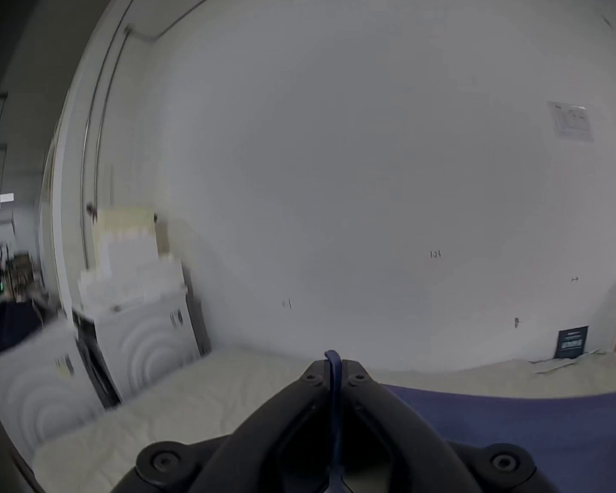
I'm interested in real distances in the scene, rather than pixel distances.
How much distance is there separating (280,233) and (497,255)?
874 mm

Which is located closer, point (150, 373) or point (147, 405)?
point (147, 405)

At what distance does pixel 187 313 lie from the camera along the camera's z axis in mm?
1217

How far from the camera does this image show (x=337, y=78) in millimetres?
863

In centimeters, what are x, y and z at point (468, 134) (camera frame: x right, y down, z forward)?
(55.9, -41.4, 67.8)

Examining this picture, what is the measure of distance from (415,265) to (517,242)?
0.40 meters

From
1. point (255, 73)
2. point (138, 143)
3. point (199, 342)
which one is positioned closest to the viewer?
point (255, 73)

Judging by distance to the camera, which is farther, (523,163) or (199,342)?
(199,342)

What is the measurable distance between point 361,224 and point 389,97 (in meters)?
0.52

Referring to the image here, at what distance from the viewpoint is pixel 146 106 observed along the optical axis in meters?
1.52

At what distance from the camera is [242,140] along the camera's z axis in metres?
1.10

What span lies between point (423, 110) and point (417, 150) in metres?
0.17

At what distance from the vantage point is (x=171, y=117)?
1359 millimetres

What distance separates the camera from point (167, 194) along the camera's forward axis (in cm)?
142.4

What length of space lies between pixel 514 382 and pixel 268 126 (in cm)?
144.5

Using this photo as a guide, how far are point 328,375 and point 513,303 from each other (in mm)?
947

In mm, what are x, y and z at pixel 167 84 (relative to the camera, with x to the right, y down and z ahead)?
(-1110, -1234, 1389)

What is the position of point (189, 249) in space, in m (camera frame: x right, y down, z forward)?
(-0.720, 0.011, 1.362)

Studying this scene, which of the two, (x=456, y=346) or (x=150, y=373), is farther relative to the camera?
(x=150, y=373)

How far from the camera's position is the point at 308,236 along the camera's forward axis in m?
1.00

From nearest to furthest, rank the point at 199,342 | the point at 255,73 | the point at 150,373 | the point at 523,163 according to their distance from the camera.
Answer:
the point at 523,163 → the point at 150,373 → the point at 255,73 → the point at 199,342

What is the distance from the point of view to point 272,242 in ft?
3.55

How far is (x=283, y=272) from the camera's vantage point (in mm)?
1070
